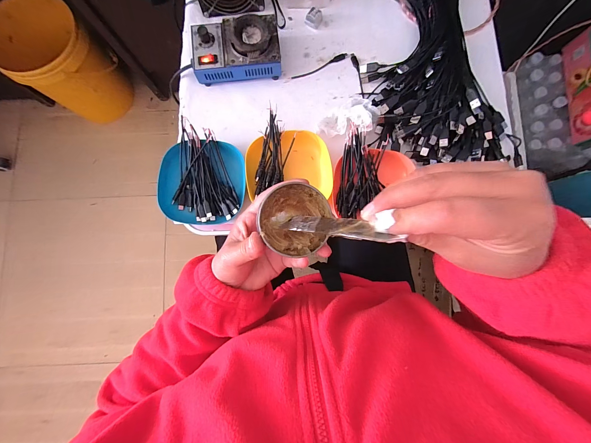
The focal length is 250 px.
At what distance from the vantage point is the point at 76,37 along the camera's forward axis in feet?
2.38

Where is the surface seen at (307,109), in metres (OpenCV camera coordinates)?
(0.021, -0.205, 0.461)

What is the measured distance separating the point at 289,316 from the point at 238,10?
21.82 inches

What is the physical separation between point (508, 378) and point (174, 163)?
484mm

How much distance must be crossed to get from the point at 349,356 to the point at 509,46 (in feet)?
3.15

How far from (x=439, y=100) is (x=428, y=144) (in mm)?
69

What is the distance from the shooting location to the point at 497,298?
19.1 centimetres

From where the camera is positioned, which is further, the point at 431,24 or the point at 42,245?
the point at 42,245

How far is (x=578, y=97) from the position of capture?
73.1cm

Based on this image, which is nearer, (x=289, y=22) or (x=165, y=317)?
(x=165, y=317)

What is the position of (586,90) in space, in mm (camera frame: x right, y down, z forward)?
(820, -370, 710)

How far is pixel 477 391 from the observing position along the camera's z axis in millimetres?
189

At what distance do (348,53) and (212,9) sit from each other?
0.876ft

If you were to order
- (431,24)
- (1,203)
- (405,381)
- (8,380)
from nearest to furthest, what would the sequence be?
(405,381) → (431,24) → (8,380) → (1,203)

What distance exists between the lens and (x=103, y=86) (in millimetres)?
896

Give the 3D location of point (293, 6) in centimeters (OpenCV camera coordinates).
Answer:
(-0.4, -42.3, 49.4)

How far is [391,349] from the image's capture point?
0.743ft

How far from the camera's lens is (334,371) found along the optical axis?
208mm

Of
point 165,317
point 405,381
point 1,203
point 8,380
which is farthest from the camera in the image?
point 1,203

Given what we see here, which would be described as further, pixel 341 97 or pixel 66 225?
pixel 66 225

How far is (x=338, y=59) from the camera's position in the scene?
47.4cm

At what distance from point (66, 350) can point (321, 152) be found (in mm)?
1111

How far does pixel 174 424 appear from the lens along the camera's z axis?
0.20 metres
